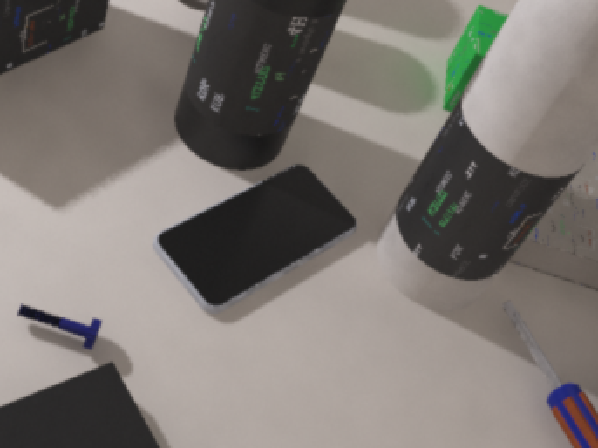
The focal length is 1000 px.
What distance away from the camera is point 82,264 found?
0.660 metres

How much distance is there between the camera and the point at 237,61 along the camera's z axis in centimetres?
66.6

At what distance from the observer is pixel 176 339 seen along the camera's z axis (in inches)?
25.51

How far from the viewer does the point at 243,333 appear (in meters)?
0.665

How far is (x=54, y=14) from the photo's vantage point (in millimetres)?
732

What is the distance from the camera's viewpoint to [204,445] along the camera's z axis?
0.611m

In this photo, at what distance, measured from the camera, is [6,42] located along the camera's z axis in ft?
2.333

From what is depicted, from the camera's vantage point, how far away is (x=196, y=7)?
2.676ft
